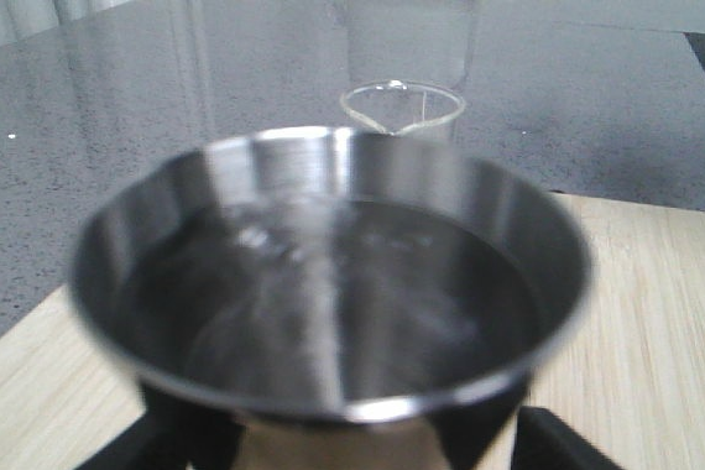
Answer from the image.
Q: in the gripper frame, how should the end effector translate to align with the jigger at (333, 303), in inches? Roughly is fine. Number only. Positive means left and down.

[0, -1]

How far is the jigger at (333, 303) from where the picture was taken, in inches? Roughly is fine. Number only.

4

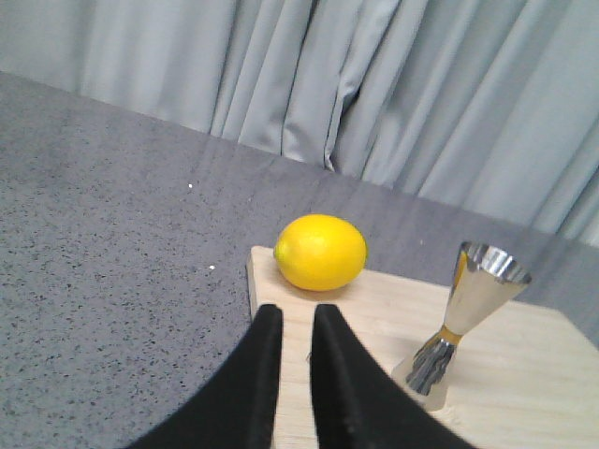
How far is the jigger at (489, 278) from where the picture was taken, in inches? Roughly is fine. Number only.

11

